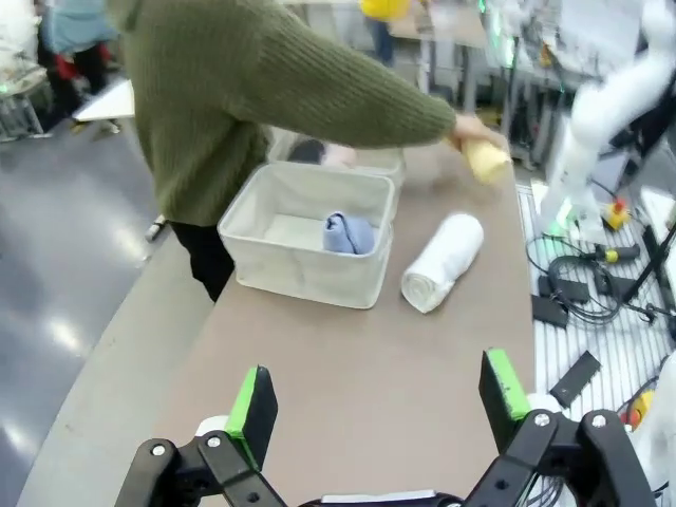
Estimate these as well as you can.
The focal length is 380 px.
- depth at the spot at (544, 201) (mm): 1031
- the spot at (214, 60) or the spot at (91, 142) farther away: spot at (91, 142)
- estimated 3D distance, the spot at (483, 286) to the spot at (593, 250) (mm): 509
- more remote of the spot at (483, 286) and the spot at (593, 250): spot at (593, 250)
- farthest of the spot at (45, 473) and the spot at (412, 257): spot at (45, 473)
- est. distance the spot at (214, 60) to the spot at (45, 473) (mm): 1782
